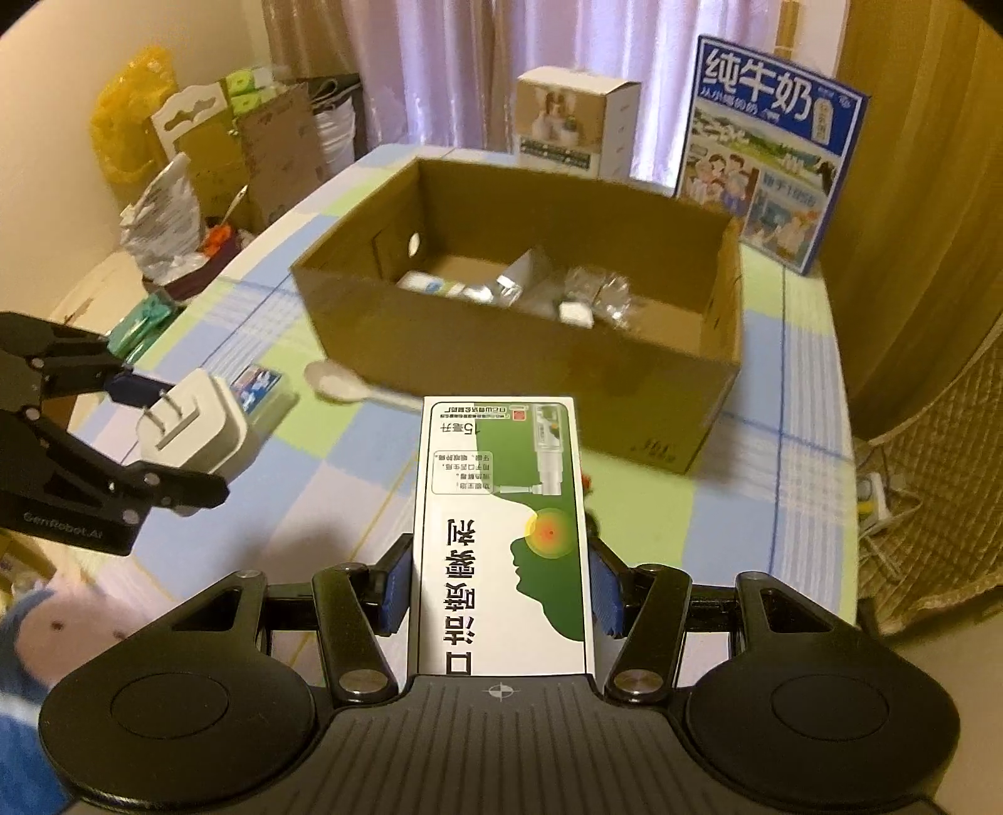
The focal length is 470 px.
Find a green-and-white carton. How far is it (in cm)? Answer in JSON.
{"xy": [501, 533], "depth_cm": 12.6}
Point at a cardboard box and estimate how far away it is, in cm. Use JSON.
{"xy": [519, 350], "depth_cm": 31.2}
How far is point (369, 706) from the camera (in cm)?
5.3
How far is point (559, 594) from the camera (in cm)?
11.7
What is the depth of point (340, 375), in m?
0.415
